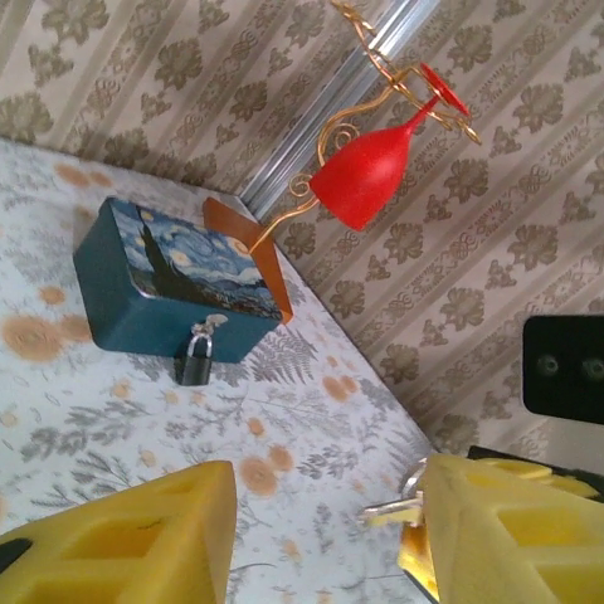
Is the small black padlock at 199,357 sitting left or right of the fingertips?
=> left
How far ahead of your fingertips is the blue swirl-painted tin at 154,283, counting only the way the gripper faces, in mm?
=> 300 mm
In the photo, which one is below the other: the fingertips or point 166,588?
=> point 166,588
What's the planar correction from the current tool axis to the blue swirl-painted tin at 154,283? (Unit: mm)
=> left by 141 mm and down by 90 mm
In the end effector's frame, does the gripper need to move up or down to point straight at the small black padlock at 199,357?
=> down
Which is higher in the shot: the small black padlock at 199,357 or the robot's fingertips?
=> the small black padlock at 199,357
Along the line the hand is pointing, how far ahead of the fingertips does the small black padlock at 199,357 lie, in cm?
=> 31.6 cm
